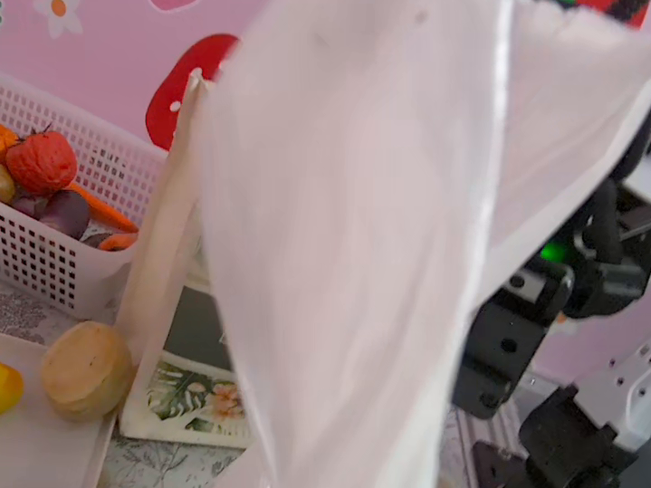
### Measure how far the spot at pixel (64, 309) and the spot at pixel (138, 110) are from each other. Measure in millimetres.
289 mm.

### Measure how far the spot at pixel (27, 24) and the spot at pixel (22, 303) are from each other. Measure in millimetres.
348 mm.

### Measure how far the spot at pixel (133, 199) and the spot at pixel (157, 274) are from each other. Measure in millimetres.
312 mm.

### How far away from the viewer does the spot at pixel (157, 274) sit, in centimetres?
49.0 cm.

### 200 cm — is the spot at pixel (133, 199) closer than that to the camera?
Yes.

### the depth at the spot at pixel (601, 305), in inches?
14.4 in.

